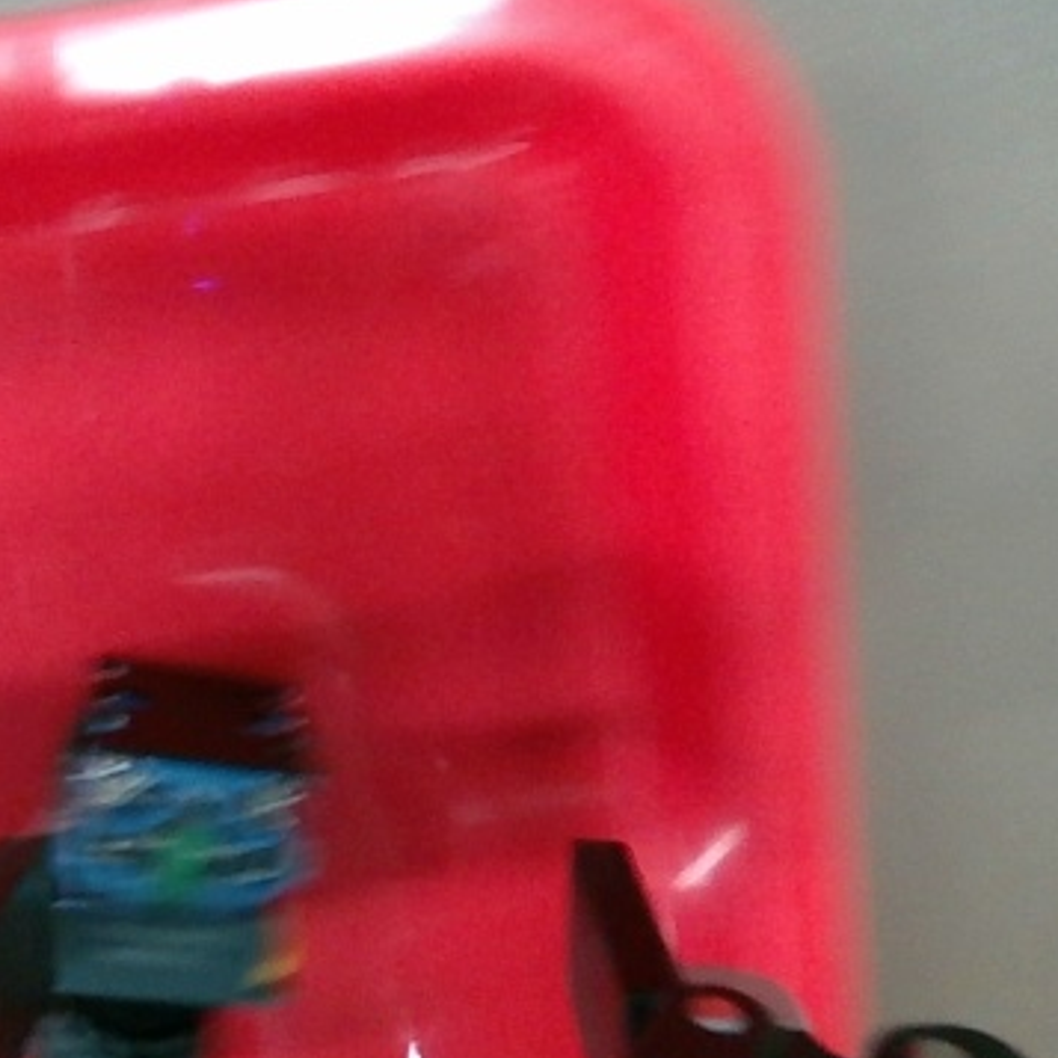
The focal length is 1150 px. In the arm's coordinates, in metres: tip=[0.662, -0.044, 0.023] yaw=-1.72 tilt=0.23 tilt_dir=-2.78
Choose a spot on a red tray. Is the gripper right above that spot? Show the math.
Red tray: at (345, 333)
Going straight down, the gripper lands at: (302, 790)
Offset right in the picture ~ 0.009 m
Offset up in the picture ~ 0.075 m
Picture right, in the arm's axes = (cos(yaw), sin(yaw)) = (cos(-1.72), sin(-1.72)) = (-0.149, -0.989)
Picture up, in the arm's axes = (-sin(yaw), cos(yaw)) = (0.989, -0.149)
Move = offset right * picture right + offset up * picture up = 0.009 * (-0.149, -0.989) + 0.075 * (0.989, -0.149) = (0.073, -0.020) m
New position = tip + move = (0.662, -0.044) + (0.073, -0.020) = (0.735, -0.064) m
Length of the move = sqrt(0.073**2 + (-0.020)**2) = 0.076 m
Lined up (within 0.02 m)? 0.076 >= 0.02, so no
